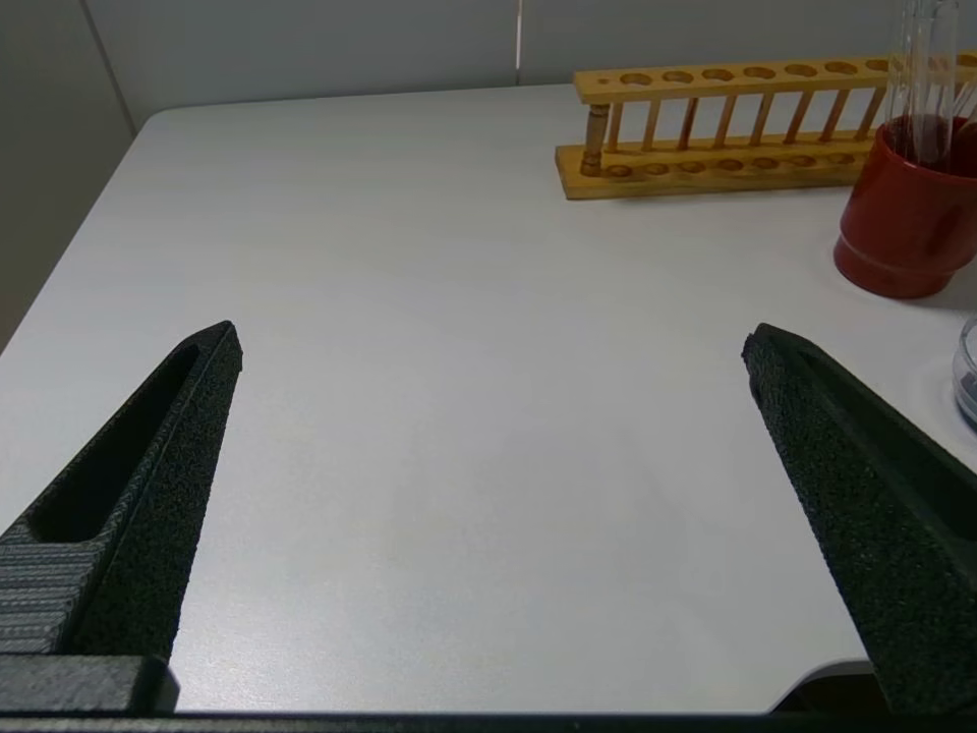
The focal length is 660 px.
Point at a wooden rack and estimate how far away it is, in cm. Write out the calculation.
Position in the image: (768, 159)
Edges: (719, 65), (725, 190)
Span in pixels = sqrt((725 - 719)^2 + (190 - 65)^2) = 125 px
Actual span ≈ 9.4 cm
Depth = focal length * actual span / span in pixels = 660 * 9.4 / 125 = 49.6 cm
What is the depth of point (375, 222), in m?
0.499
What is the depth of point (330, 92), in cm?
68.2
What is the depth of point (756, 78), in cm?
45.0
